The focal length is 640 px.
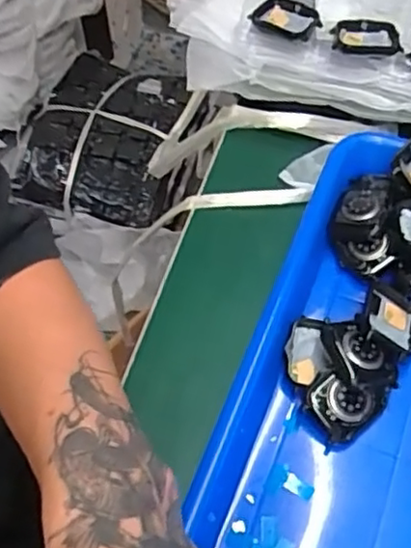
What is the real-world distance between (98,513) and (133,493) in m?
0.02

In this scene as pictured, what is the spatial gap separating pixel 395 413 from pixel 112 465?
182mm

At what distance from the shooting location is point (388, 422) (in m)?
0.35

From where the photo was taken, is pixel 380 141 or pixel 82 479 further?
pixel 380 141

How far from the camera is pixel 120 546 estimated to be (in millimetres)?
208

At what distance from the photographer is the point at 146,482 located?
0.24 meters

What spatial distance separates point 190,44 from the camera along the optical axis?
0.48 metres

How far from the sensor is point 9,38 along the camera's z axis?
112.4 centimetres

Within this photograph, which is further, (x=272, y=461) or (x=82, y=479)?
(x=272, y=461)

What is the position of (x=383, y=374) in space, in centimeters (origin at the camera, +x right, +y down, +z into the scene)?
(9.9, 5.6, 35.2)

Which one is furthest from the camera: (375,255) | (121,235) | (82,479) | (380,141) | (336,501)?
(121,235)

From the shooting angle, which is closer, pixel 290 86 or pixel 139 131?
pixel 290 86

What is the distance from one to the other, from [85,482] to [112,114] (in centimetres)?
103.5

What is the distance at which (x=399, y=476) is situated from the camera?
338 mm

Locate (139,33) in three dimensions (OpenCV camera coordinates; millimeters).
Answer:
(-166, -604, 1640)

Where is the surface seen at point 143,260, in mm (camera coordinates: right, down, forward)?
(-109, -23, 1131)

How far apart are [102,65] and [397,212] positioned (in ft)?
3.44

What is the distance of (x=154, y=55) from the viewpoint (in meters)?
1.65

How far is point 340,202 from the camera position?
42.3 centimetres

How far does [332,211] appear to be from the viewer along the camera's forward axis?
0.42m

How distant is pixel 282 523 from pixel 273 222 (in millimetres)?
200

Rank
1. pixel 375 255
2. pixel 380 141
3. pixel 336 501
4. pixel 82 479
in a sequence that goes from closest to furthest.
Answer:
1. pixel 82 479
2. pixel 336 501
3. pixel 375 255
4. pixel 380 141

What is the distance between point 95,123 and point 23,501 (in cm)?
85.2
